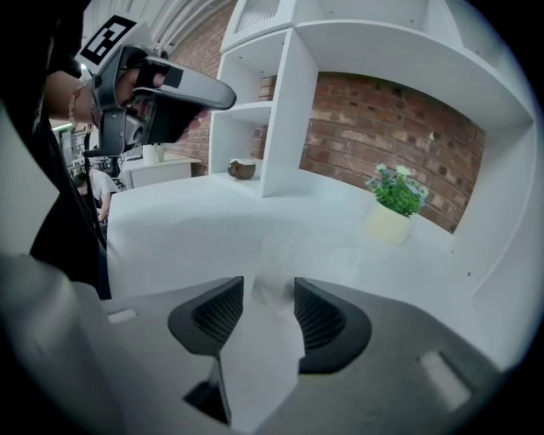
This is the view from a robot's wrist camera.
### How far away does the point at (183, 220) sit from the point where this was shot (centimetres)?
approximately 22 cm

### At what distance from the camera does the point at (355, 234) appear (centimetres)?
approximately 26 cm

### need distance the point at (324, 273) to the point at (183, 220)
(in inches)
approximately 10 in

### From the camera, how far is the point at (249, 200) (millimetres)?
approximately 332 mm

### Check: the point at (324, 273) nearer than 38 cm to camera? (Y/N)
Y

